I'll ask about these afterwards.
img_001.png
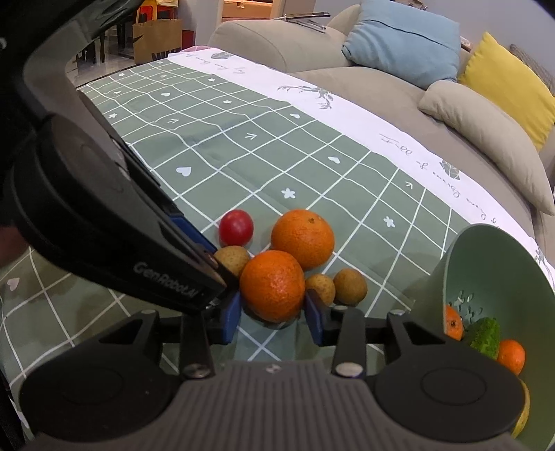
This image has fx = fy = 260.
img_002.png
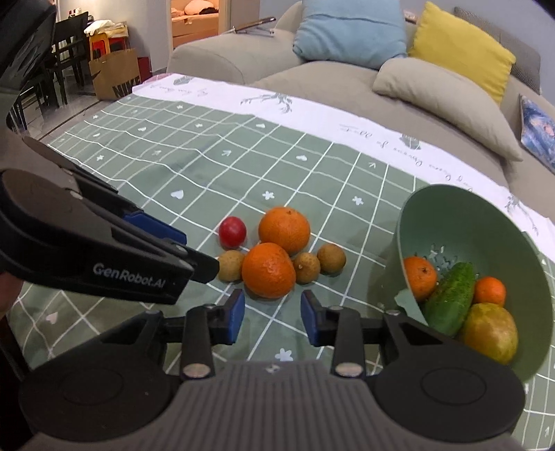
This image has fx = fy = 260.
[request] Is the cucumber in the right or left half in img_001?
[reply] right
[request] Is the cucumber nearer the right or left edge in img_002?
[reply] right
